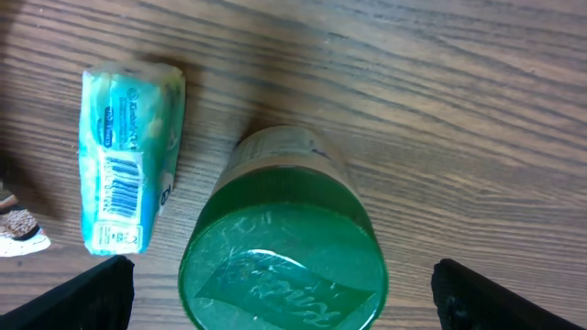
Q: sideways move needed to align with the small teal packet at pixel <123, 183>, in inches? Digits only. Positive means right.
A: -2.6
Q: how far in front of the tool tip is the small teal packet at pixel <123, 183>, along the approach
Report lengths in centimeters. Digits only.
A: 3.0
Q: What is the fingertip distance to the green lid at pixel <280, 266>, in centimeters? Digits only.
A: 0.8
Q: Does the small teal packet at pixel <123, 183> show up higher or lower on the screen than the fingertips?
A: higher
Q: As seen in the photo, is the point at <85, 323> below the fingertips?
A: yes
